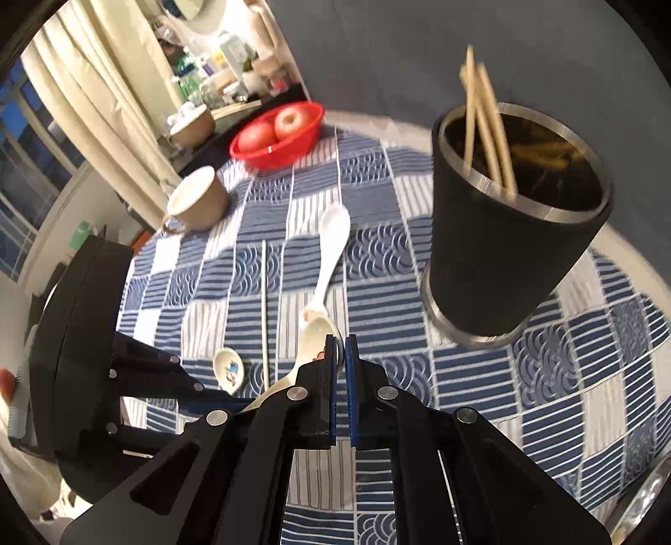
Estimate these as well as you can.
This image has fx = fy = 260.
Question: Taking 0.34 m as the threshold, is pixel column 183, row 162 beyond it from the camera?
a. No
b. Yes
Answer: b.

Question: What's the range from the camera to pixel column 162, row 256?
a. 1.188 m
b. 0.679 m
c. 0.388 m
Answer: c.

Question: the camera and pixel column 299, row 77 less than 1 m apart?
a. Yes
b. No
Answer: a.

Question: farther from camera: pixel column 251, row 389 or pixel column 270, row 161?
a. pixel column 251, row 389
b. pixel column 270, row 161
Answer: b.

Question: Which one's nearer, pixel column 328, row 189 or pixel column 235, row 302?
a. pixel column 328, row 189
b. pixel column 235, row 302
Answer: b.

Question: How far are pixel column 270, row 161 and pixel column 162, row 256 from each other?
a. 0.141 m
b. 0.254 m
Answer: b.

